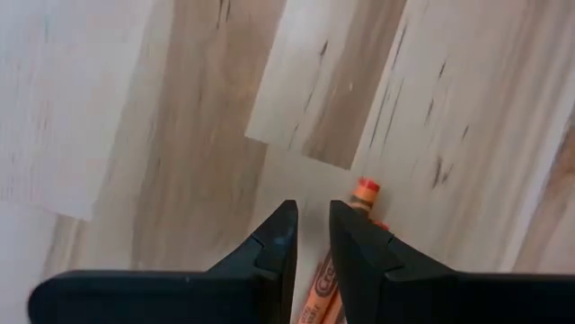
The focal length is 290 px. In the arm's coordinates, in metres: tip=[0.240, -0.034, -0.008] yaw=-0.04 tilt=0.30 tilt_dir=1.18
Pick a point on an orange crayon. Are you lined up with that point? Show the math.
Orange crayon: pixel (359, 193)
Where the gripper would land: (312, 210)
Offset right in the picture ≈ 0.019 m
Offset up in the picture ≈ 0.007 m
Picture right, in the arm's axes = (cos(yaw), sin(yaw)) = (cos(-0.04), sin(-0.04)) = (0.999, -0.040)
Picture up, in the arm's axes = (-sin(yaw), cos(yaw)) = (0.040, 0.999)
Move = offset right × picture right + offset up × picture up = 0.019 × (0.999, -0.040) + 0.007 × (0.040, 0.999) = (0.019, 0.006) m
New position = tip + move = (0.240, -0.034) + (0.019, 0.006) = (0.259, -0.028) m
Length of the move = √(0.019² + 0.006²) = 0.01992 m
Lined up (within 0.02 m)? 0.01992 < 0.02, so yes
